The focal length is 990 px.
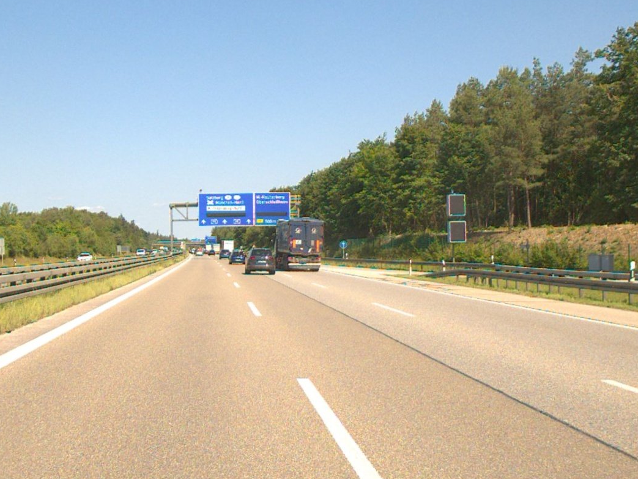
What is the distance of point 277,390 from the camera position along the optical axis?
1073cm

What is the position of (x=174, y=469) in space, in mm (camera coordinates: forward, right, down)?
(6839, -1013, 1528)

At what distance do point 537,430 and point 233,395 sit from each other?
10.6 ft

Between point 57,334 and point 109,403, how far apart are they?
26.0ft

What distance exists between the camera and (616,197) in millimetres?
61363

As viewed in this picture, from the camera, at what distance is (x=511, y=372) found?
12.6 m

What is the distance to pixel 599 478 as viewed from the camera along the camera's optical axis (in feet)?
22.3

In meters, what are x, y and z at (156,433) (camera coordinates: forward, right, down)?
(8.14, -1.35, 1.54)

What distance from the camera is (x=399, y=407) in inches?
381

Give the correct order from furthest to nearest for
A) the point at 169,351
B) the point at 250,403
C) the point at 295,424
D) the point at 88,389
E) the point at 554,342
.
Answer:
the point at 554,342, the point at 169,351, the point at 88,389, the point at 250,403, the point at 295,424

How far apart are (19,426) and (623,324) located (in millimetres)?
15498

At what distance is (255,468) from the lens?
6.88m

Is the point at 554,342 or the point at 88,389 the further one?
the point at 554,342

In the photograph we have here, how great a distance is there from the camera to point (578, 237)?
267 ft

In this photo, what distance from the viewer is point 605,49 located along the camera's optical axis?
61.5 m

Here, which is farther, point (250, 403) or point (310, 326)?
point (310, 326)

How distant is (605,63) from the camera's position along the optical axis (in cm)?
6098

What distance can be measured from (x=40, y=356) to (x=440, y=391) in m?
6.01

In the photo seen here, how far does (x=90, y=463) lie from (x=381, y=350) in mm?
8762

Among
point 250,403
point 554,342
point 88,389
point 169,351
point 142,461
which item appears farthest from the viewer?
point 554,342

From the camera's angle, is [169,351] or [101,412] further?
[169,351]

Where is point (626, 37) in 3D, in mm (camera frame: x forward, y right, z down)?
(60532, 18351, -11557)

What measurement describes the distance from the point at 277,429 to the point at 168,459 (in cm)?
146
